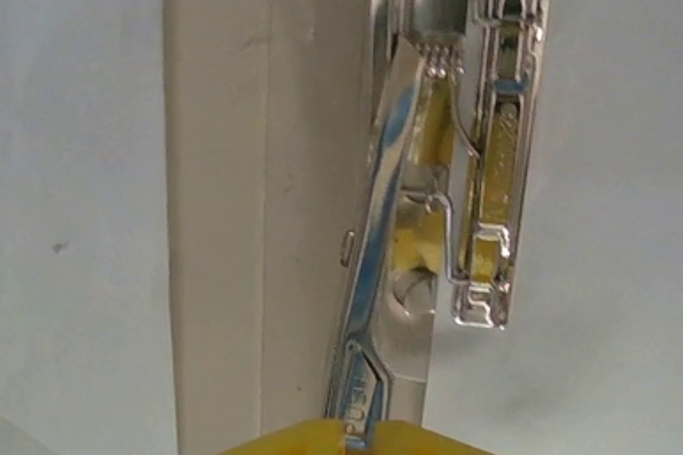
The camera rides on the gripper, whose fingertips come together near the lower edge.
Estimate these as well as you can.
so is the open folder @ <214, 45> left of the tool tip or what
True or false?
True

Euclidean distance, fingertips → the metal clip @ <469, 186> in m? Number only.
0.056

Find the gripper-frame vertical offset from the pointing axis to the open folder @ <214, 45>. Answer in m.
up: 0.039

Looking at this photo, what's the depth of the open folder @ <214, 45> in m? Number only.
0.135

